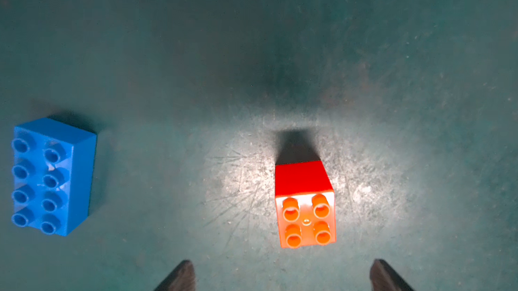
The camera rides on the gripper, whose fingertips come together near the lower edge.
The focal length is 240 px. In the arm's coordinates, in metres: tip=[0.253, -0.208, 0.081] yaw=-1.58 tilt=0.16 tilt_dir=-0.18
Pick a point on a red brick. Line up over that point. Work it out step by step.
Red brick: pixel (304, 209)
Going straight down, the gripper lands at: (281, 226)
Error right in the image ≈ 0.013 m
Error up in the image ≈ 0.009 m
Image right, in the arm's axes = (cos(yaw), sin(yaw)) = (cos(-1.58), sin(-1.58)) = (-0.009, -1.000)
Image up, in the arm's axes = (-sin(yaw), cos(yaw)) = (1.000, -0.009)
Move = error right × image right + error up × image up = 0.013 × (-0.009, -1.000) + 0.009 × (1.000, -0.009) = (0.009, -0.013) m
Target = tip + move = (0.253, -0.208) + (0.009, -0.013) = (0.262, -0.221) m
Distance to move = √(0.009² + (-0.013)²) = 0.016 m
Lined up before moving (within 0.02 m)? 0.016 < 0.02, so yes
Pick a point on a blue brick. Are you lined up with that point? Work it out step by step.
Blue brick: pixel (51, 178)
Going straight down, the gripper lands at: (281, 226)
Error right in the image ≈ -0.136 m
Error up in the image ≈ 0.019 m
Image right, in the arm's axes = (cos(yaw), sin(yaw)) = (cos(-1.58), sin(-1.58)) = (-0.009, -1.000)
Image up, in the arm's axes = (-sin(yaw), cos(yaw)) = (1.000, -0.009)
Move = error right × image right + error up × image up = -0.136 × (-0.009, -1.000) + 0.019 × (1.000, -0.009) = (0.020, 0.136) m
Target = tip + move = (0.253, -0.208) + (0.020, 0.136) = (0.273, -0.072) m
Distance to move = √(0.020² + 0.136²) = 0.137 m
Lined up (within 0.02 m)? 0.137 ≥ 0.02, so no
